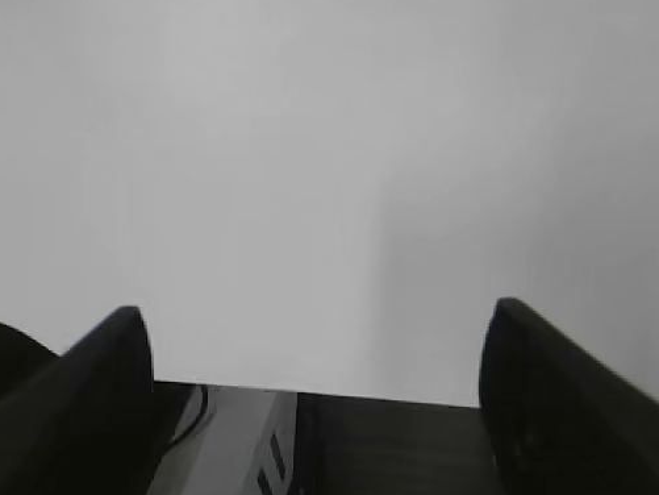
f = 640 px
Is it the case that the surface at 287,198 lies farther from the camera than the surface at 136,408?
Yes.

Distance between the surface at 136,408 and the surface at 282,128 please
(in inches) Digits only.
6.8

depth from camera for the surface at 282,128
(in inches) Digits only.
10.5

Could you estimate how far the surface at 579,211 is from the camera in inches? Digits only.
10.5

Does the surface at 654,364 sit beyond the 30 inches mark from the camera?
No.

